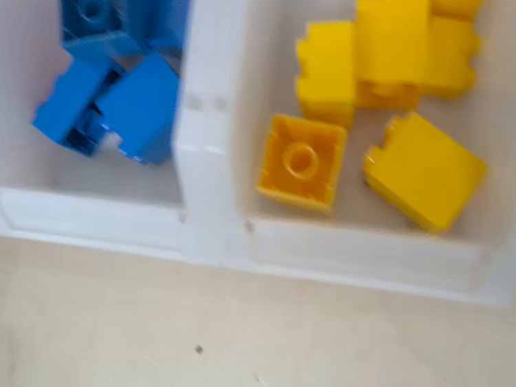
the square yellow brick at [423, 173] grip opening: 1.6 inches.
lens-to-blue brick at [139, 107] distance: 8.7 inches.
